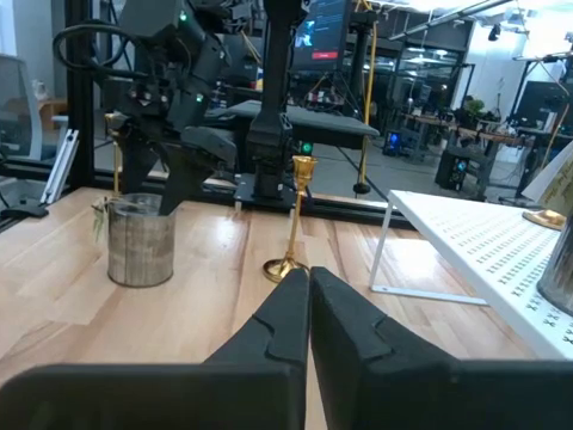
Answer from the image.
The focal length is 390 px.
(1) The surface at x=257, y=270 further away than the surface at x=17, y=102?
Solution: no
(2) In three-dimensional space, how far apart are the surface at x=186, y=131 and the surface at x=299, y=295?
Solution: 13.1 inches
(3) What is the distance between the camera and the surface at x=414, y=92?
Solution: 186.0 inches
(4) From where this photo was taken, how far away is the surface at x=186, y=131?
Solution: 15.2 inches
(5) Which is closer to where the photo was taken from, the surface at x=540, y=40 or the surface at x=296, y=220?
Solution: the surface at x=296, y=220
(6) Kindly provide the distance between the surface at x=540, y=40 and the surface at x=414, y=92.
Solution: 52.9 inches
